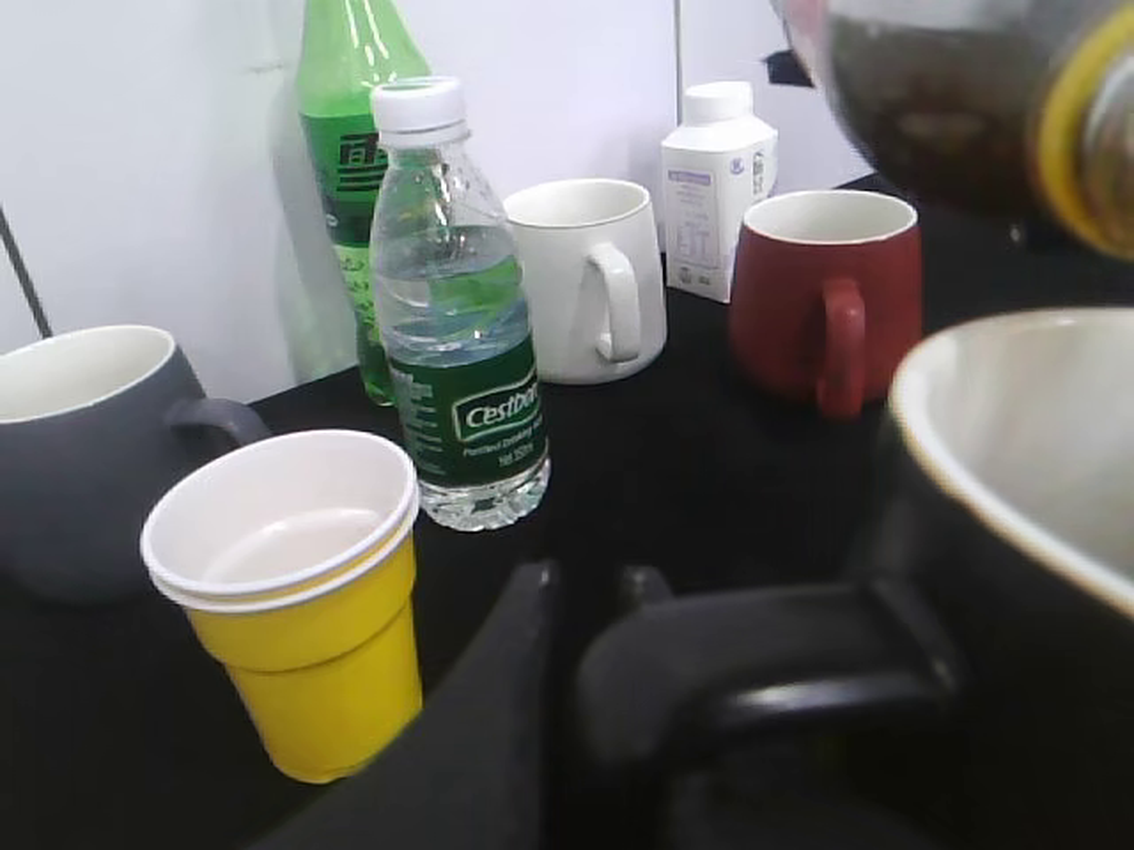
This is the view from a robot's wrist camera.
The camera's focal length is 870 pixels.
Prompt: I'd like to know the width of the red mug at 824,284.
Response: roughly 85 mm

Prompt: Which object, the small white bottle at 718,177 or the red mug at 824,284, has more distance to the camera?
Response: the small white bottle

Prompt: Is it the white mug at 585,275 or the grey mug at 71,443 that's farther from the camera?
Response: the white mug

